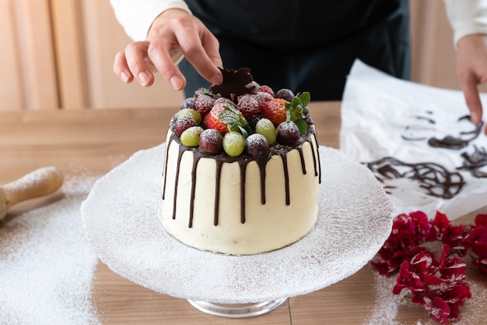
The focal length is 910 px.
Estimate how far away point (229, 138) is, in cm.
89.3
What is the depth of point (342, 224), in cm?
96.9
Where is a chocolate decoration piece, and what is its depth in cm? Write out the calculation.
Pixel: (234, 83)
Opposite edges: (211, 91), (253, 77)
Size in pixels = √((253 − 211)² + (91 − 77)²) = 44 px
Actual size ≈ 4.7 cm
Distance from the camera = focal length × actual size / size in pixels = 910 × 4.7 / 44 = 97.2 cm
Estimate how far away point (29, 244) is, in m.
1.025
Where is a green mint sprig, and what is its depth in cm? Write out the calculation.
Pixel: (299, 111)
Opposite edges: (299, 93), (299, 133)
Size in pixels = 133 − 93 = 40 px
Actual size ≈ 4.1 cm
Distance from the camera = focal length × actual size / size in pixels = 910 × 4.1 / 40 = 93.3 cm
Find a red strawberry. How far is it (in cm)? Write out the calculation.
Pixel: (214, 118)
Opposite edges: (215, 104), (222, 135)
Size in pixels = √((222 − 215)² + (135 − 104)²) = 32 px
Actual size ≈ 3.1 cm
Distance from the camera = focal length × actual size / size in pixels = 910 × 3.1 / 32 = 88.2 cm
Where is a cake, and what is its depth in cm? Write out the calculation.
Pixel: (241, 167)
Opposite edges: (224, 253), (249, 71)
Size in pixels = √((249 − 224)² + (253 − 71)²) = 184 px
Actual size ≈ 18.8 cm
Distance from the camera = focal length × actual size / size in pixels = 910 × 18.8 / 184 = 93.0 cm
